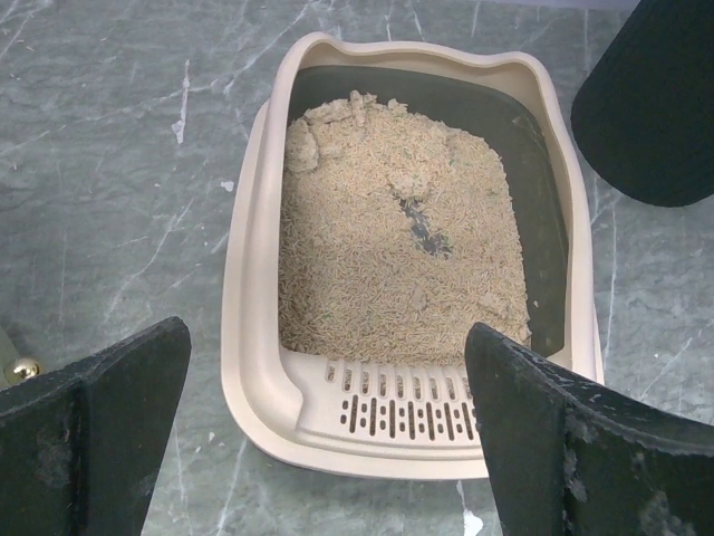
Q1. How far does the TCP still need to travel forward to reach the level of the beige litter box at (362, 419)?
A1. 1.7 inches

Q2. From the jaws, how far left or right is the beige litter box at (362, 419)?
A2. 0.6 inches to the right

